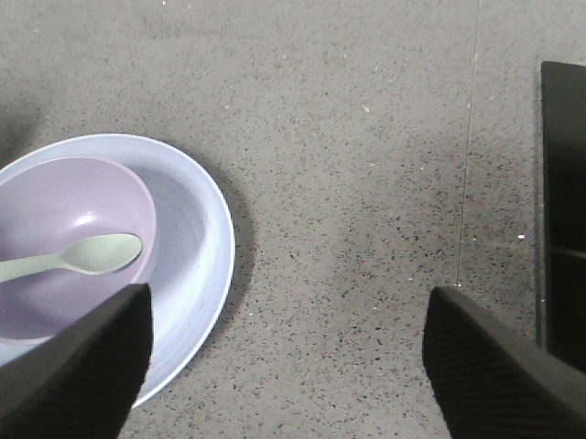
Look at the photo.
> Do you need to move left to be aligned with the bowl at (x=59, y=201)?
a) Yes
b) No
a
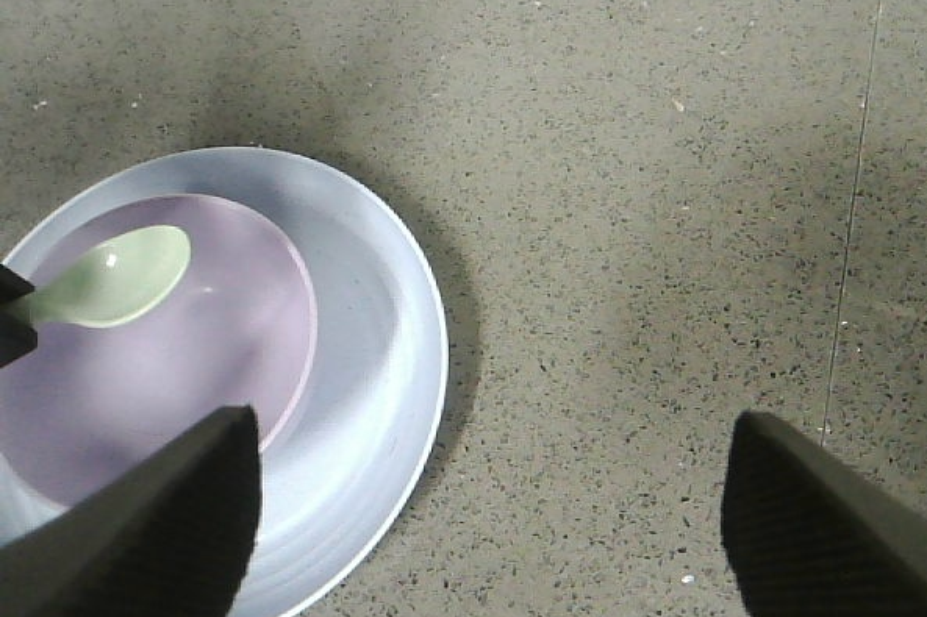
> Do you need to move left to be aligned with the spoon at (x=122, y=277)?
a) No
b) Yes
b
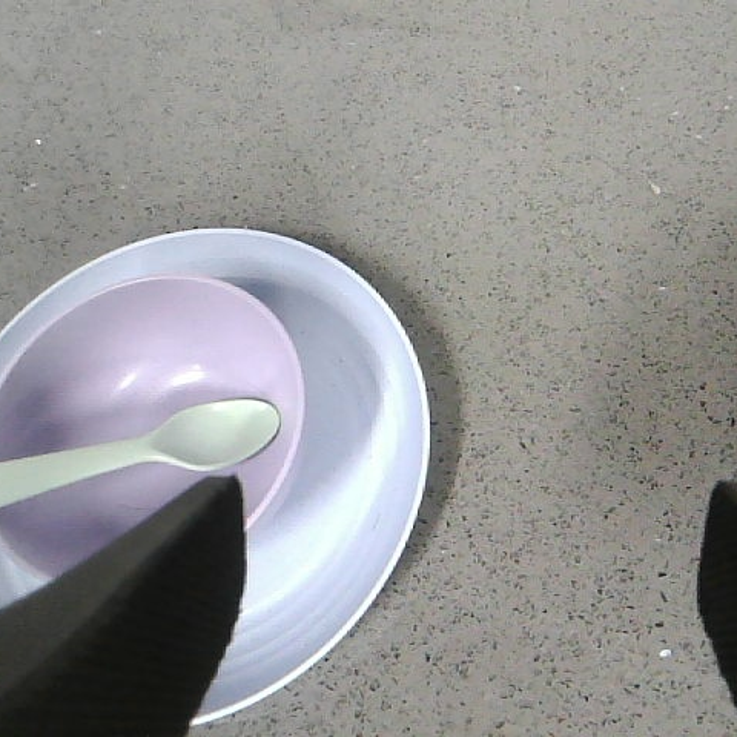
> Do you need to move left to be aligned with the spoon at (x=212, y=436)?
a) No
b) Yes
b
